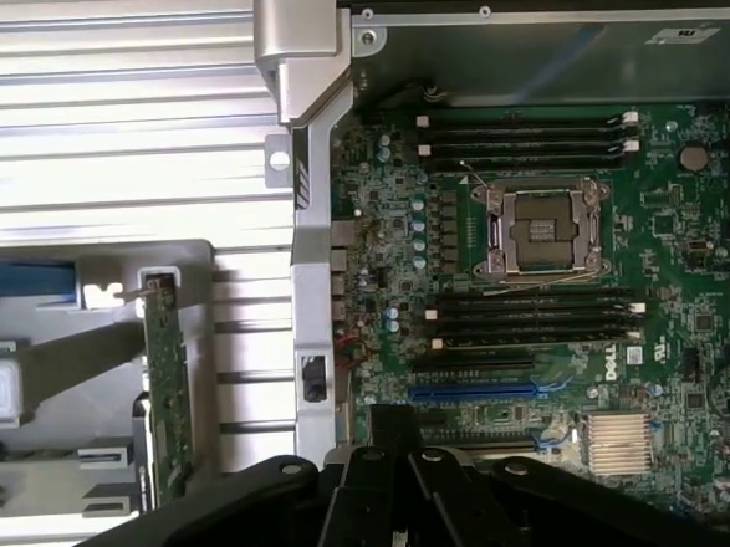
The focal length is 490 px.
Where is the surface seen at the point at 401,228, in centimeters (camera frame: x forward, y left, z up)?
(35.7, -2.6, 3.3)

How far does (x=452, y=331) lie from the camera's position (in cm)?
35.4

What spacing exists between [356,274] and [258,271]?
8.0cm

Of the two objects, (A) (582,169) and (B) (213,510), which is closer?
(B) (213,510)

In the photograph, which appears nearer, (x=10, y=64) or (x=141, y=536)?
(x=141, y=536)

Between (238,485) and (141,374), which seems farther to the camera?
(141,374)

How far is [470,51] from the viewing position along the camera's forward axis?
9.88 inches

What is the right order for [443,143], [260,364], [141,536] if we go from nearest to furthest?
[141,536], [443,143], [260,364]

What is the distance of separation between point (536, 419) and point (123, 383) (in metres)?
0.312

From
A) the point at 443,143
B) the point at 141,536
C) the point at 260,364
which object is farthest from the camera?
the point at 260,364

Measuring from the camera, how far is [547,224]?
35.9 cm

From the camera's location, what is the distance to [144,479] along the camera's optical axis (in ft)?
0.984

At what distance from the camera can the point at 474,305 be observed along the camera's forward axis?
35.7cm

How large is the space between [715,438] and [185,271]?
1.348 ft

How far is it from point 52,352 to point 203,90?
0.219m

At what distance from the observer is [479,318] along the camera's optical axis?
14.07 inches

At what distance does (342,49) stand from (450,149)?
163mm

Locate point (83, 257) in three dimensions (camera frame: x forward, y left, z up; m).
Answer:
(0.339, 0.197, 0.011)

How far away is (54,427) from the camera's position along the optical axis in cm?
37.1

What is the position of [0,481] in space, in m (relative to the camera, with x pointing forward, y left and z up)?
(0.370, 0.280, -0.160)

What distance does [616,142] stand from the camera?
353 millimetres

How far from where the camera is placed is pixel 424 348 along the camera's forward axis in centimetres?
36.0

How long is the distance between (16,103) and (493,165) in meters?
0.366
